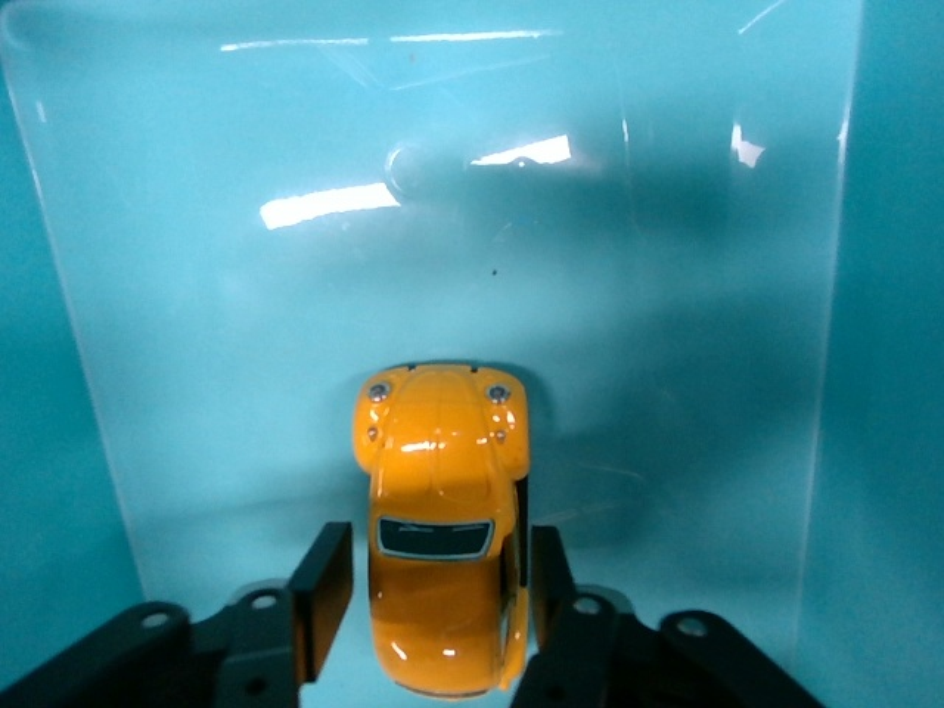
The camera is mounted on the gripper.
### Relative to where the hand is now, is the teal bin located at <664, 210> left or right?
right

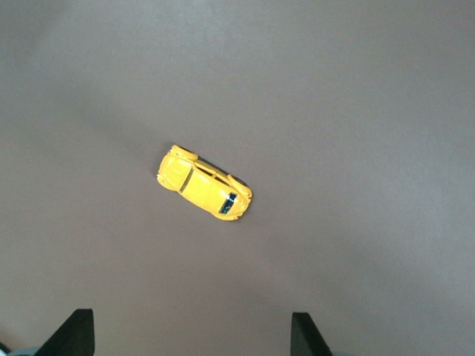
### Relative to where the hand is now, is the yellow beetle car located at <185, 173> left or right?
left

